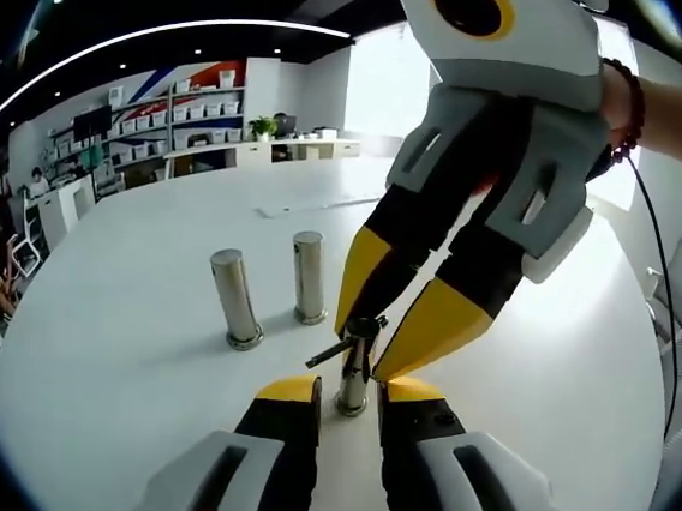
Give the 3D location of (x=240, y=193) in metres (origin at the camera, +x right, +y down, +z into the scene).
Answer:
(-0.216, -0.134, 0.507)

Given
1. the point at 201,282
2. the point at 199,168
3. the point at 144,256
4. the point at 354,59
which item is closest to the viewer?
the point at 201,282

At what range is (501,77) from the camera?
0.065 m

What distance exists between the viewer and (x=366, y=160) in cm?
109.7

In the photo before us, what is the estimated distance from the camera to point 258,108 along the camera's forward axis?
14.043ft

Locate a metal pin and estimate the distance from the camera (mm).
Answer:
[354, 379], 107 mm

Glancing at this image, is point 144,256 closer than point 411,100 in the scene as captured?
Yes

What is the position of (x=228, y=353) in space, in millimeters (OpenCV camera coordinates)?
(-77, 66, 152)

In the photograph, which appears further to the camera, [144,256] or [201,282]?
[144,256]

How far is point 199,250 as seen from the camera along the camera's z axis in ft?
0.912

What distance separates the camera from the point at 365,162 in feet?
3.325

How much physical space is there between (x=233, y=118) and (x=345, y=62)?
7.625 ft

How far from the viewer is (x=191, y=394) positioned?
0.386ft

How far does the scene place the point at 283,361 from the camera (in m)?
0.151

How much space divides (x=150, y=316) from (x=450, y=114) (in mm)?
253

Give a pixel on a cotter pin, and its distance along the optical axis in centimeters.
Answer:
(330, 352), 9.7 centimeters

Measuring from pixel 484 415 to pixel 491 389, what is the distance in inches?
0.92

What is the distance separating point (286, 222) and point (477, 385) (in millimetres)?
317

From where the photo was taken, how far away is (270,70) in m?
4.059
